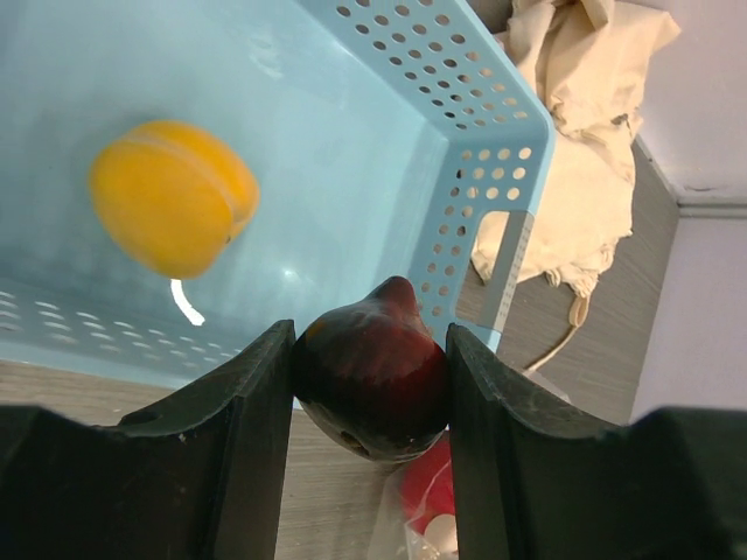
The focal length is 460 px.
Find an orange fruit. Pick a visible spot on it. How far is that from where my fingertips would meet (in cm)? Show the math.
Where the fingertips would meet: at (366, 334), depth ~ 14.9 cm
Orange fruit: at (175, 195), depth ~ 17.3 cm
Forward = object depth - fingertip depth = 17.3 - 14.9 = 2.4 cm
Right of the fingertips ~ -7.3 cm
Down from the fingertips ~ -5.0 cm
Total distance = sqrt(forward**2 + right**2 + down**2) = sqrt(2.4**2 + (-7.3)**2 + (-5.0)**2) = 9.2 cm
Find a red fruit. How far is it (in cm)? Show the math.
Position in the image: (369, 372)
Opposite edges: (337, 309), (416, 455)
Apparent span = sqrt((416 - 337)**2 + (455 - 309)**2) = 166 px
Physical span ~ 4.6 cm
Distance = focal length * physical span / apparent span = 460 * 4.6 / 166 = 12.7 cm
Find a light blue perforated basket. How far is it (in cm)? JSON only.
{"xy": [385, 125], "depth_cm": 30.8}
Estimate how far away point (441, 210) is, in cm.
33.7
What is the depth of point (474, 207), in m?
0.320
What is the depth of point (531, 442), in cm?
6.2
